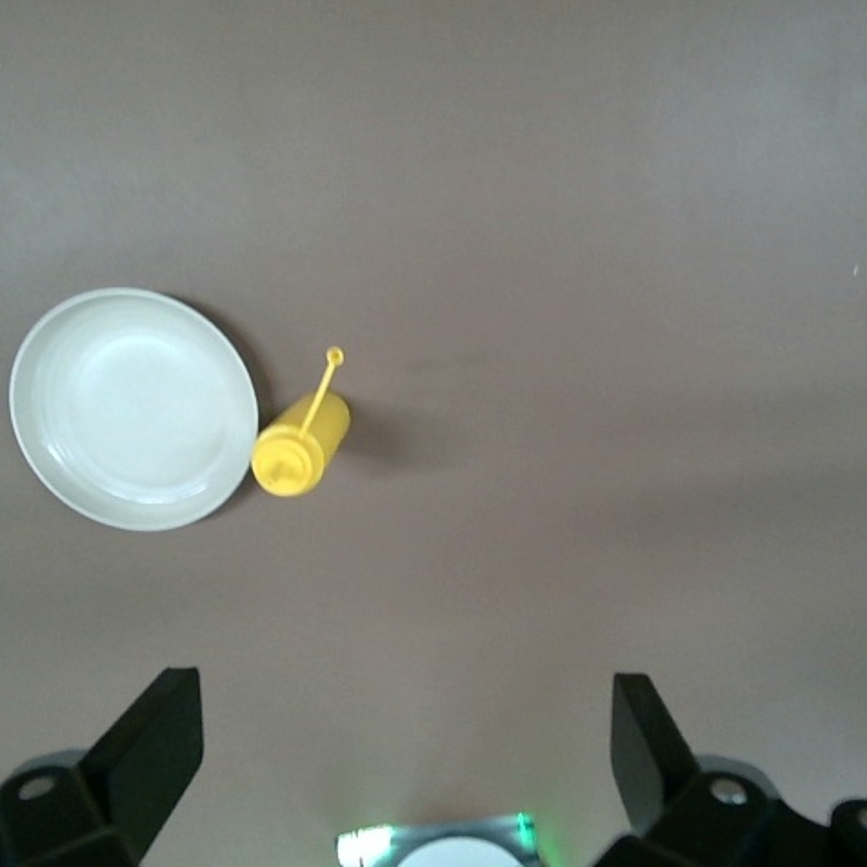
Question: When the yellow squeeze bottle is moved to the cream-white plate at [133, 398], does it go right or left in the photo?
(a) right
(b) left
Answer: (b)

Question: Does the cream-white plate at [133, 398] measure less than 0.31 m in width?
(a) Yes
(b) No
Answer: (a)

